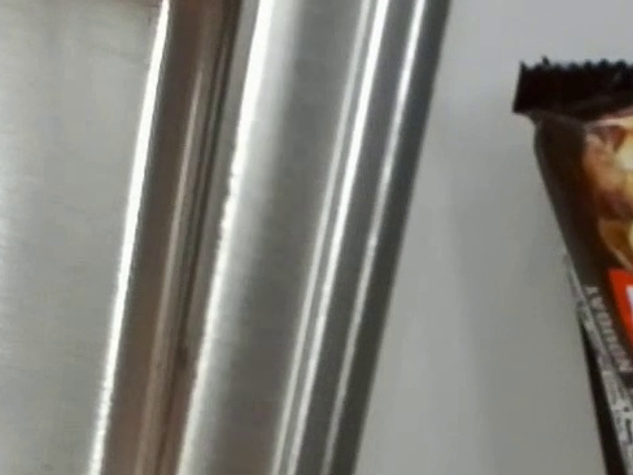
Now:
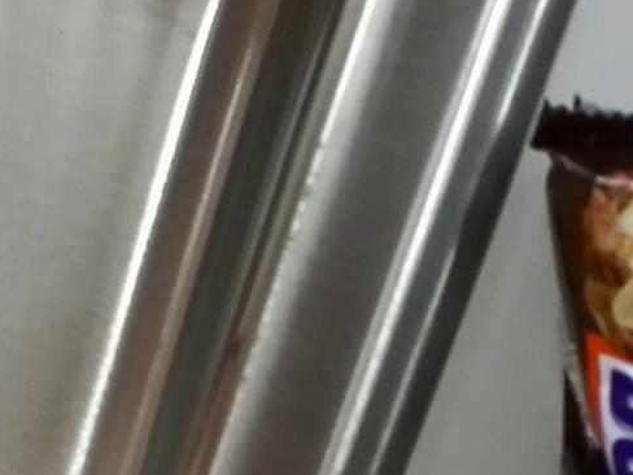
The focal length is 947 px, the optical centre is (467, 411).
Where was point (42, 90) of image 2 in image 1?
[18, 139]
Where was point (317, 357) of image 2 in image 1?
[259, 347]
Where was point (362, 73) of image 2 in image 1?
[264, 74]
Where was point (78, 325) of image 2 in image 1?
[79, 354]
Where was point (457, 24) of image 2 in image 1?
[344, 15]
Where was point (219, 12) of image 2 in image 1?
[168, 41]
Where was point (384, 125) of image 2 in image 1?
[291, 120]
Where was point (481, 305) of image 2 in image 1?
[410, 279]
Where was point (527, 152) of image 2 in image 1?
[431, 127]
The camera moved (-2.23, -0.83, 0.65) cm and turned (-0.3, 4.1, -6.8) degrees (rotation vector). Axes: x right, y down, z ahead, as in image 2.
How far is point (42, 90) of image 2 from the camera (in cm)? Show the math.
In image 1: (18, 139)
Lens distortion: small
With the camera's turn undone = (18, 139) rotated by (0.3, -4.1, 6.8) degrees = (-31, 66)
Disparity in x = -31 - 42 = -73 px
Pixels from centre = -31 - 467 = -498 px
Depth = (focal length * move right - pixels from centre * move ahead) / disparity = (947 * (-2.23) - (-498) * 0.65) / (-73) = (-2111.81 - (-323.7)) / (-73) = -1788.11 / (-73) = 24.5 cm
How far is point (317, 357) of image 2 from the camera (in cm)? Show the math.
In image 1: (259, 347)
Lens distortion: small
With the camera's turn undone = (259, 347) rotated by (0.3, -4.1, 6.8) degrees = (196, 312)
Disparity in x = 196 - 317 = -121 px
Pixels from centre = 196 - 467 = -271 px
Depth = (focal length * move right - pixels from centre * move ahead) / disparity = (947 * (-2.23) - (-271) * 0.65) / (-121) = (-2111.81 - (-176.15)) / (-121) = -1935.66 / (-121) = 16.0 cm
